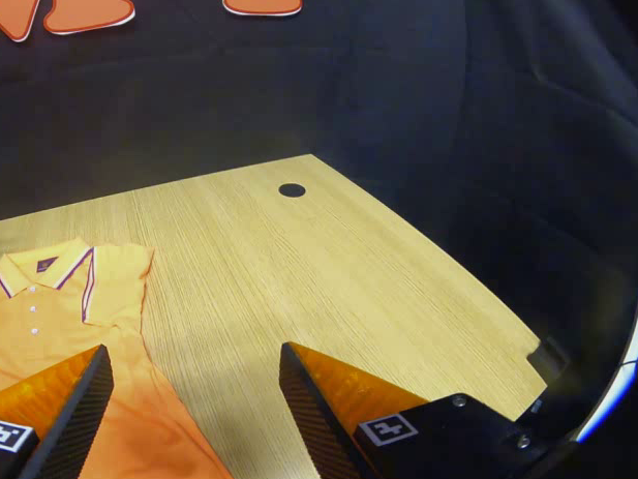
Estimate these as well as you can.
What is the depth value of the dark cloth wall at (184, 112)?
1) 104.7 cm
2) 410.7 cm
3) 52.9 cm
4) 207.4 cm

3) 52.9 cm

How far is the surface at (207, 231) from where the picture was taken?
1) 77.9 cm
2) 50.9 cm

2) 50.9 cm

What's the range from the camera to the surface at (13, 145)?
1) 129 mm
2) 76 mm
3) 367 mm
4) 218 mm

3) 367 mm

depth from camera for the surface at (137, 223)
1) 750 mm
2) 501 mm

2) 501 mm

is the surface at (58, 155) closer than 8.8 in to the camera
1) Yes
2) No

2) No

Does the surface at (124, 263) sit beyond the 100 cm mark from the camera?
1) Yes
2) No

2) No

